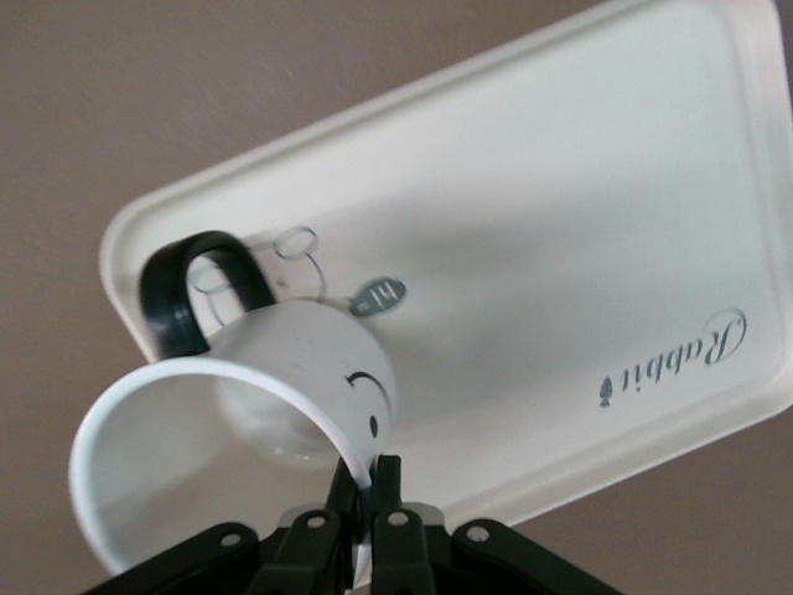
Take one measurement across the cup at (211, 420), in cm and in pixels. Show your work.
Real size ≈ 7.6 cm
Edge pixels: (118, 382), (370, 485)
Size in the image = √((370 - 118)² + (485 - 382)²) = 272 px
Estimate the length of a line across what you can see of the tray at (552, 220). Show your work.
Real size ≈ 22.8 cm
Edge pixels: (412, 83), (583, 494)
Size in the image = √((583 - 412)² + (494 - 83)²) = 445 px
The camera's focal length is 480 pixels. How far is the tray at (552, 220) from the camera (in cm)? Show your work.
Distance from the camera = focal length · real size / size in the image = 480 · 22.8 / 445 = 24.6 cm
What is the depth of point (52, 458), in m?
0.231
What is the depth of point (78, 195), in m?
0.203
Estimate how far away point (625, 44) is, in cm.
21.0
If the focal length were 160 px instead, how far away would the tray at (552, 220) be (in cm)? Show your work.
Distance from the camera = focal length · real size / size in the image = 160 · 22.8 / 445 = 8.2 cm
